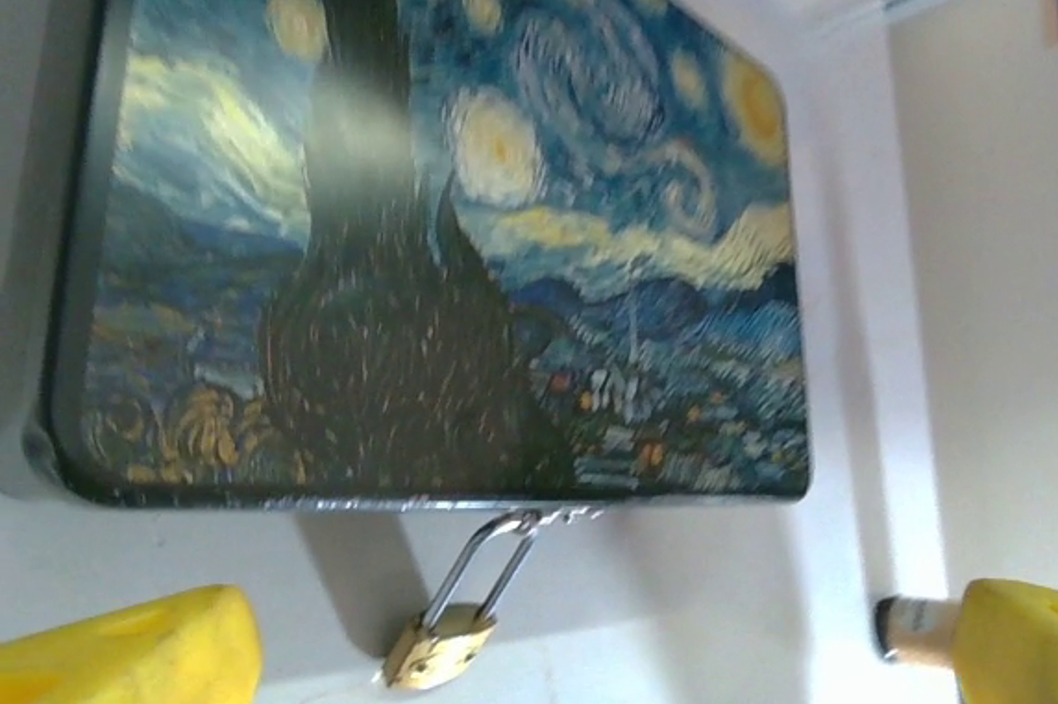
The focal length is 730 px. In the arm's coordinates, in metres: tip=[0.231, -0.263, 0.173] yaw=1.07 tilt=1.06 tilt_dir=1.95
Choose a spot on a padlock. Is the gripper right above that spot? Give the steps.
Padlock: pixel (442, 642)
Spot straight below the gripper: (177, 581)
Offset right in the picture ≈ 0.070 m
Offset up in the picture ≈ -0.019 m
Picture right, in the arm's axes = (cos(yaw), sin(yaw)) = (cos(1.07), sin(1.07)) = (0.480, 0.877)
Picture up, in the arm's axes = (-sin(yaw), cos(yaw)) = (-0.877, 0.480)
Move = offset right × picture right + offset up × picture up = 0.070 × (0.480, 0.877) + (-0.019) × (-0.877, 0.480) = (0.050, 0.052) m
Target = tip + move = (0.231, -0.263) + (0.050, 0.052) = (0.281, -0.211) m
Length of the move = √(0.050² + 0.052²) = 0.072 m
Lined up (within 0.02 m)? 0.072 ≥ 0.02, so no
